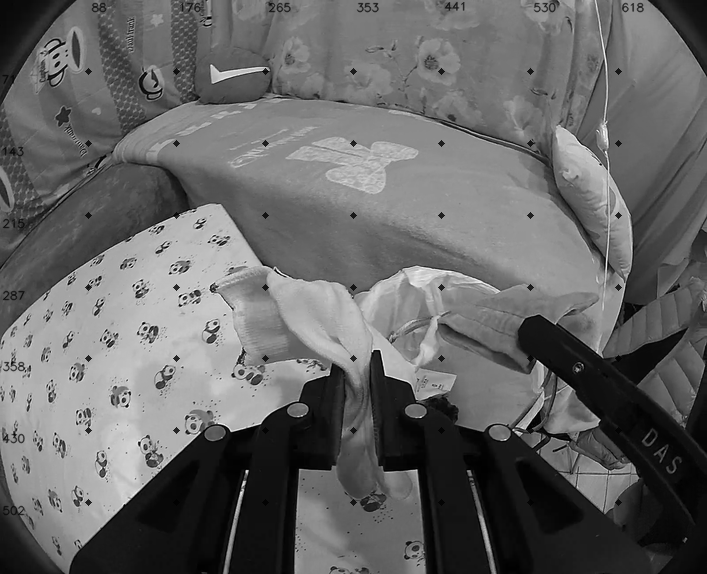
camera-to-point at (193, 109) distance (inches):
29.7
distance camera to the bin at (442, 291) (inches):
14.8
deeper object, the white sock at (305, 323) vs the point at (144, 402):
point at (144, 402)
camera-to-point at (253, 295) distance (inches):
4.3
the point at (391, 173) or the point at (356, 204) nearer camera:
point at (356, 204)
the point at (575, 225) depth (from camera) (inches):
19.8
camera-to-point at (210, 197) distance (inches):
20.9
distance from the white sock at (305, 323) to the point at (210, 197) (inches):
22.9
